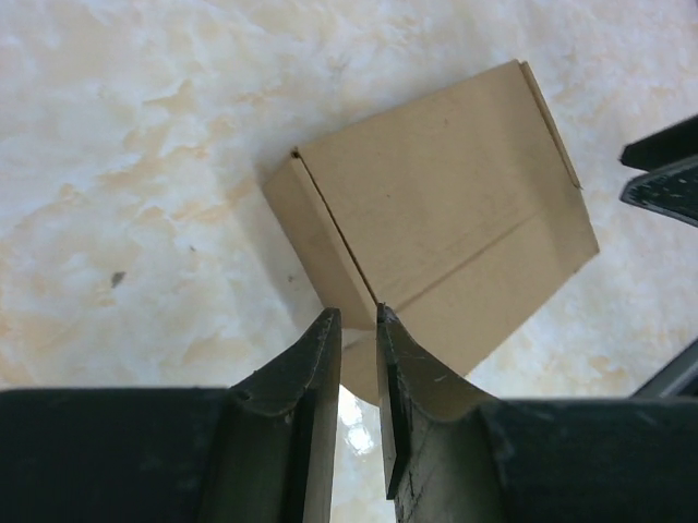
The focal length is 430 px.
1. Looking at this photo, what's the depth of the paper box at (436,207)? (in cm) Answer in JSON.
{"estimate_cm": 22.5}
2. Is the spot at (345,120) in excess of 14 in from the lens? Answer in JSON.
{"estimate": false}
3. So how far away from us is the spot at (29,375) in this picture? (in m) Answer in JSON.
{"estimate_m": 0.179}
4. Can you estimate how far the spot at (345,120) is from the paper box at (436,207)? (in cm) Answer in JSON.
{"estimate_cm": 8.8}
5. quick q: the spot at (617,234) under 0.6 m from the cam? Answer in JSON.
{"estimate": true}
